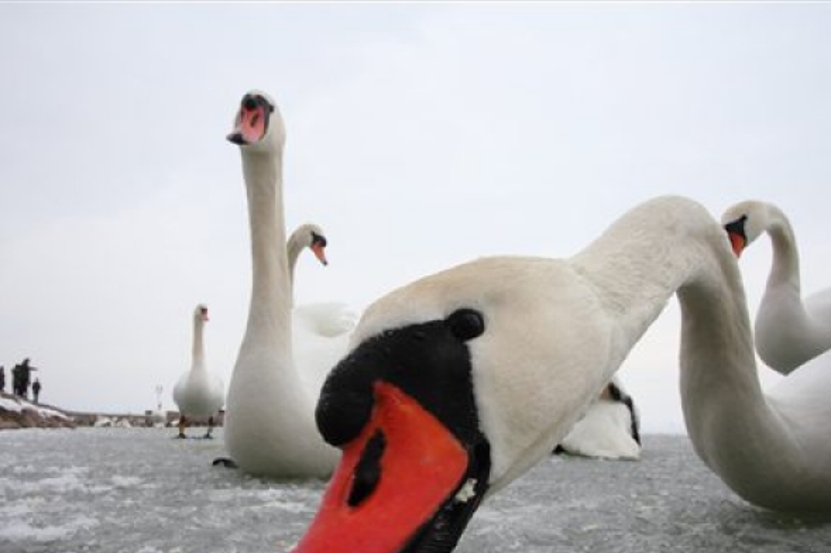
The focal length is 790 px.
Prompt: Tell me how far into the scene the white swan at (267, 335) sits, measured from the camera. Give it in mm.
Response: around 1662 mm

